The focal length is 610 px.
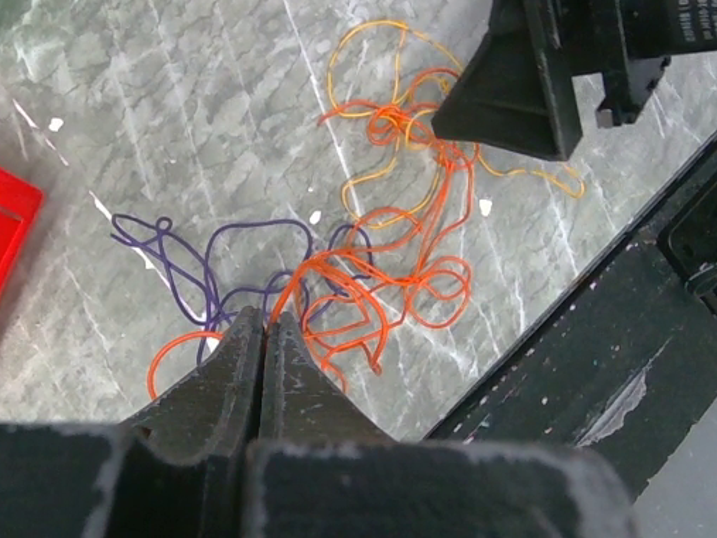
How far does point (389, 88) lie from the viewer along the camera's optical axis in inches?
14.05

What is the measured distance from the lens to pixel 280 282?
327 mm

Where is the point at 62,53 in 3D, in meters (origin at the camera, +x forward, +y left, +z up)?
(0.294, 0.151, 0.110)

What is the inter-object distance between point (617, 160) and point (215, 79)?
0.262 meters

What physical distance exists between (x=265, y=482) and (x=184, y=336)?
0.944 ft

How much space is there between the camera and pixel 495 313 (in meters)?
0.372

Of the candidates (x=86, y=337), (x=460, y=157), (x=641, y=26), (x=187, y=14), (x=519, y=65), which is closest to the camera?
(x=641, y=26)

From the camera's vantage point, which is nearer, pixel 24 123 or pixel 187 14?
pixel 24 123

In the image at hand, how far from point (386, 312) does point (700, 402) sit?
22.2 cm

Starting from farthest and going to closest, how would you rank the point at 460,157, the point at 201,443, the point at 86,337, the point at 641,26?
the point at 460,157 > the point at 86,337 > the point at 641,26 > the point at 201,443

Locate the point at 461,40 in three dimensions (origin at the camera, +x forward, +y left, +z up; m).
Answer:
(0.376, -0.062, 0.140)

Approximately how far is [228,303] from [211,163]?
0.075m

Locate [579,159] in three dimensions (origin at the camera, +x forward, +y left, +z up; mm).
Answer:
(400, -139, 70)

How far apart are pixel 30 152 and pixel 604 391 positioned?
1.169 feet

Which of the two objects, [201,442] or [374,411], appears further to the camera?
[374,411]

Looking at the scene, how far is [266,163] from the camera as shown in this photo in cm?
32.8

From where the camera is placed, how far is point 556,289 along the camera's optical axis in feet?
1.272

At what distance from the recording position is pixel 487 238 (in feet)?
1.224

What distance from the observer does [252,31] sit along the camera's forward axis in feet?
1.083

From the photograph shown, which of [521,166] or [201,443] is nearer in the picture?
[201,443]

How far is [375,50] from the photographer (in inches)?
14.00

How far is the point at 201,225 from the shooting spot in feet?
1.030
